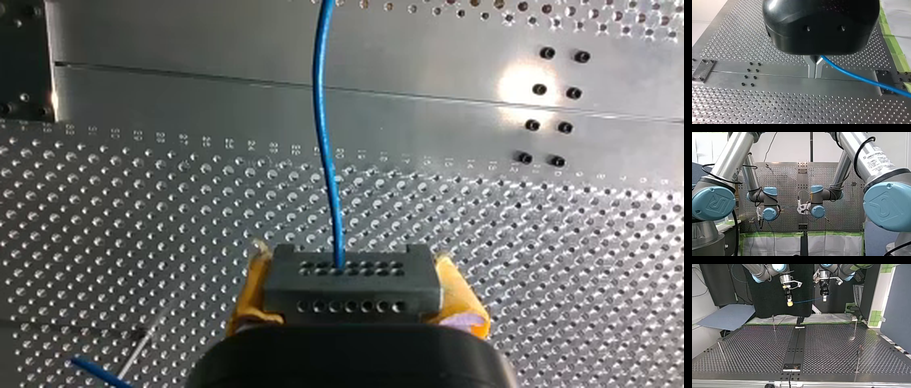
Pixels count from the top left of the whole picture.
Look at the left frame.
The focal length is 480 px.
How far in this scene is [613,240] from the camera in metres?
0.47

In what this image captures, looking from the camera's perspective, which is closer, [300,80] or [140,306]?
[300,80]

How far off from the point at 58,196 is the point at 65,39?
140mm

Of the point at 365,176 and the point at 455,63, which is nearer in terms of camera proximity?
the point at 455,63

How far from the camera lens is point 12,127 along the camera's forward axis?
0.43 meters

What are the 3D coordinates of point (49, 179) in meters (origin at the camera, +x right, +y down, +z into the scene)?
(-0.268, -0.025, 0.444)

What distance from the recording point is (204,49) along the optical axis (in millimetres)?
409

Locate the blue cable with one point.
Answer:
(323,136)

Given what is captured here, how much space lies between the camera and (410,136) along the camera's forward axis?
43.4 centimetres

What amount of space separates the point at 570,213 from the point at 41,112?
0.48 metres

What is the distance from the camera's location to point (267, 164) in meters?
0.44

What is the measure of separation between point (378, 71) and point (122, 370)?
1.267ft

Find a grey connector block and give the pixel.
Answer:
(352, 297)

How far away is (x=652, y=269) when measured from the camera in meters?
0.48

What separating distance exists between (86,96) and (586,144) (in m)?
0.44

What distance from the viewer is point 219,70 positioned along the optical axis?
0.41 metres

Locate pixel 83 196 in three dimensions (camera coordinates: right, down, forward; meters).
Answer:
(-0.240, -0.010, 0.449)

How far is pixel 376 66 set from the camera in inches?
16.33
